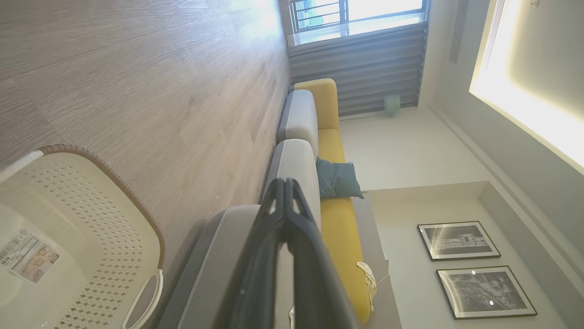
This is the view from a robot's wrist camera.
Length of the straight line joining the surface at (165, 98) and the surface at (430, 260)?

2.60 m

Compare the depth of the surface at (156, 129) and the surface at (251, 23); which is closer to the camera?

The surface at (156, 129)

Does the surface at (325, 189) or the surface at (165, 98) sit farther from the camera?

The surface at (325, 189)

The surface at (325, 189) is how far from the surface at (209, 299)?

1.60 m

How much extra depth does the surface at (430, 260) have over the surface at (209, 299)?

1.64 m

